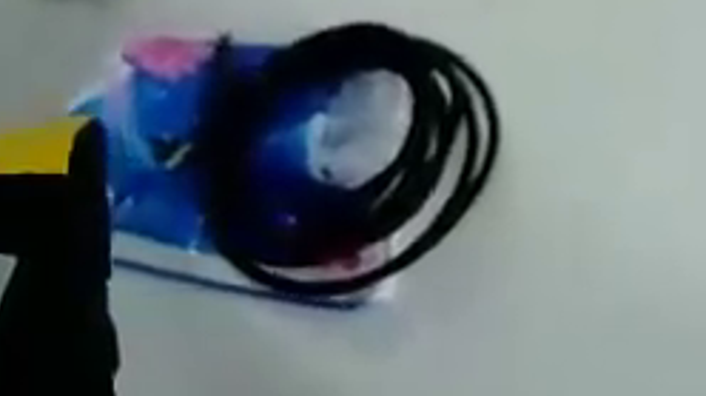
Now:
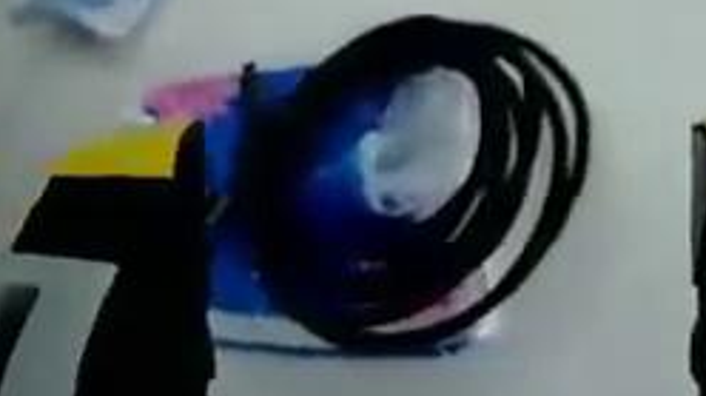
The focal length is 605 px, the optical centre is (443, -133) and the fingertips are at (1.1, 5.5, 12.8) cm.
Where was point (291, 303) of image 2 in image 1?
[228, 246]
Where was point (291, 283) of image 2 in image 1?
[230, 230]
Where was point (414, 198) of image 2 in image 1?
[346, 171]
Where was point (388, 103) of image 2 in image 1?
[337, 92]
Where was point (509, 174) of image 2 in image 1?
[427, 164]
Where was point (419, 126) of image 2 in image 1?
[361, 114]
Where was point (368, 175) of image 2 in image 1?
[312, 148]
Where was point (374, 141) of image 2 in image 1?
[321, 120]
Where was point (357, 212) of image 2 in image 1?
[298, 177]
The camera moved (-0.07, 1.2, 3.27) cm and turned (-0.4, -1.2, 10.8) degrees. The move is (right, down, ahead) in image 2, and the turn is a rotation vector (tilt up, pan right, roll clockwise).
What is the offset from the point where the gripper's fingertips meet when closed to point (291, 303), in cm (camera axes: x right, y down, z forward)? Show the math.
In image 1: (228, 246)
Lens distortion: too large to triangulate
Depth ≈ 13.9 cm
Right of the camera ≈ -4.4 cm
Down from the camera ≈ 12.7 cm
From the fingertips = (right, down, depth) - fingertips = (-4.4, 12.7, 13.9) - (1.1, 5.5, 12.8) = (-5.5, 7.2, 1.1) cm
Between the fingers? no
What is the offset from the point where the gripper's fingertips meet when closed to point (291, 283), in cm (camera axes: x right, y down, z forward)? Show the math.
In image 1: (230, 230)
Lens distortion: too large to triangulate
Depth ≈ 14.1 cm
Right of the camera ≈ -4.4 cm
Down from the camera ≈ 12.1 cm
From the fingertips = (right, down, depth) - fingertips = (-4.4, 12.1, 14.1) - (1.1, 5.5, 12.8) = (-5.5, 6.6, 1.3) cm
Between the fingers? no
